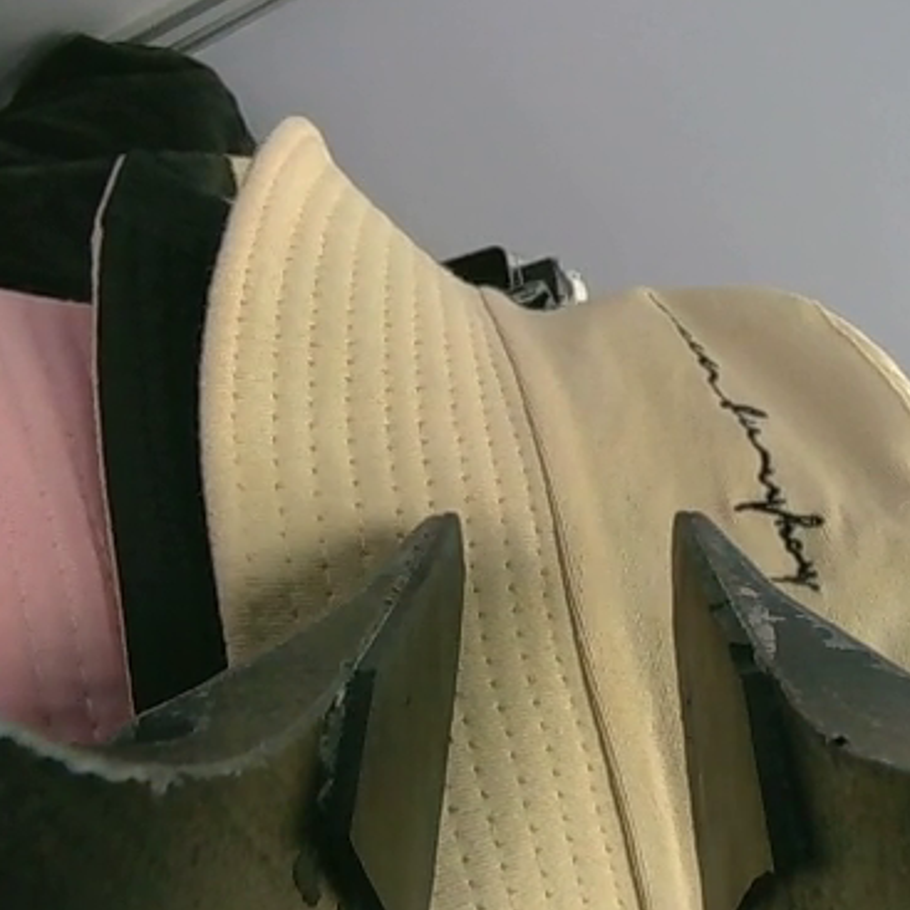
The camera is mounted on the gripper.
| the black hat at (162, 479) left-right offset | 6.0 centimeters to the left. |
